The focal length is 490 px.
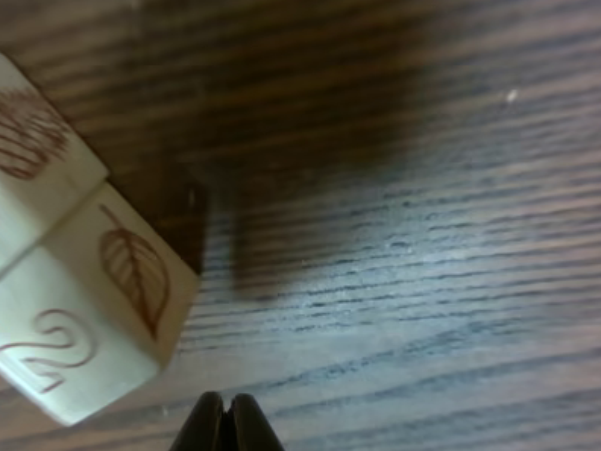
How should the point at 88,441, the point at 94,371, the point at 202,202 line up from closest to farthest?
the point at 94,371, the point at 202,202, the point at 88,441

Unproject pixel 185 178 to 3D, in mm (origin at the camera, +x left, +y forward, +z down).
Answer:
(24, 99, -10)

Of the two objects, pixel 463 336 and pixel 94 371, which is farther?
pixel 463 336

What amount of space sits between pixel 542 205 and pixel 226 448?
7.3 cm

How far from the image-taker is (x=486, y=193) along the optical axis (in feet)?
0.326

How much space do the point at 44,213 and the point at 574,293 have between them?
0.103 metres

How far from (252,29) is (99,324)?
57 mm

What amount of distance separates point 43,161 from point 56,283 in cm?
2.3

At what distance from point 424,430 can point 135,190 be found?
91mm

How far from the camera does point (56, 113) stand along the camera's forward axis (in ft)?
0.305

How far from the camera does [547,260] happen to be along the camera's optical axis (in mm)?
105

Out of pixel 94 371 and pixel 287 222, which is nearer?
pixel 94 371

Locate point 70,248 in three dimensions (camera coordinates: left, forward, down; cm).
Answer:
(3.9, 7.9, 0.4)

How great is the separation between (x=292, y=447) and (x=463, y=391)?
0.046 meters

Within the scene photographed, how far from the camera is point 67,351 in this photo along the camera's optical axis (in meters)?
0.079

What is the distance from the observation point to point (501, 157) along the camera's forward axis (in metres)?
0.096

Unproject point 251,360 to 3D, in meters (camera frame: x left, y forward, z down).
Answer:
(0.012, 0.119, 0.033)

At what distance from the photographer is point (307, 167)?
0.098 m

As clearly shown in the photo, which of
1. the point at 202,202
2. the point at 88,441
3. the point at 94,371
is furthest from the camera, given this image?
the point at 88,441

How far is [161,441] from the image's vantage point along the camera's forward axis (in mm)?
133

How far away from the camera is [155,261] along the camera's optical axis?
0.098m

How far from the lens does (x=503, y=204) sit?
100 mm

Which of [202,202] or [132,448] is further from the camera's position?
[132,448]
